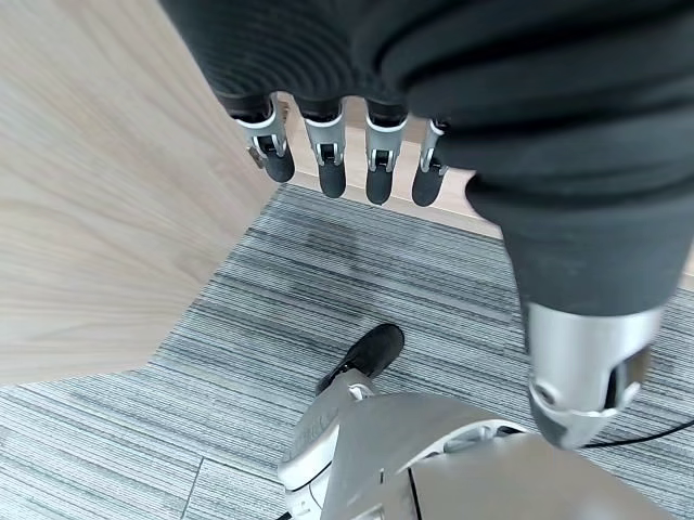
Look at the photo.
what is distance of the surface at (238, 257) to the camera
approximately 63.5 cm
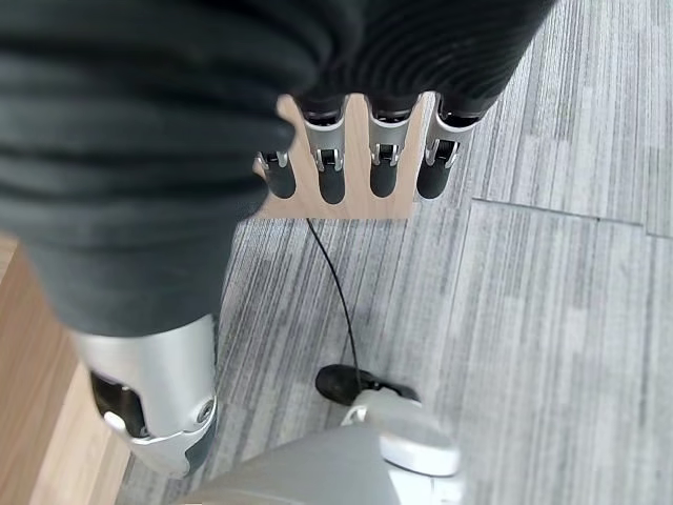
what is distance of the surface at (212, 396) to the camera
approximately 9.7 cm
